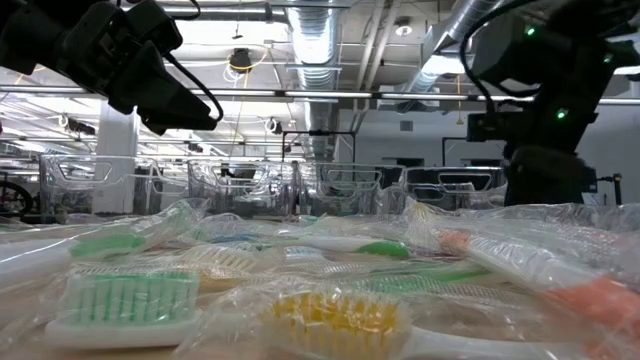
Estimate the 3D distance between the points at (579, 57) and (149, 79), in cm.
41.4
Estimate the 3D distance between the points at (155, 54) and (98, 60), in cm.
4.6
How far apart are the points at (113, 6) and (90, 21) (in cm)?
2.1
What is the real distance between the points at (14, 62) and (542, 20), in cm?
53.4
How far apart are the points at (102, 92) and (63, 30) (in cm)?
6.9
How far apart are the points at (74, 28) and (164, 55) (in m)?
0.14
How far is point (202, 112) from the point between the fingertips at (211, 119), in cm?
2.2
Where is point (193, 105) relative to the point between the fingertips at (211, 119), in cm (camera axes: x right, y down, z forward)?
-1.0, -0.9, -2.4
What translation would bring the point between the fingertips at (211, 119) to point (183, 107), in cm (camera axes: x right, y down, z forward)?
-1.8, -0.6, -2.8
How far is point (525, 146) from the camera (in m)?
0.29
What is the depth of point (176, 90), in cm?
31.5
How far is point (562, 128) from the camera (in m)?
0.33
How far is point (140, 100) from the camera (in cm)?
30.1
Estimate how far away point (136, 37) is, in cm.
32.6
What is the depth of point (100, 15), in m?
0.25
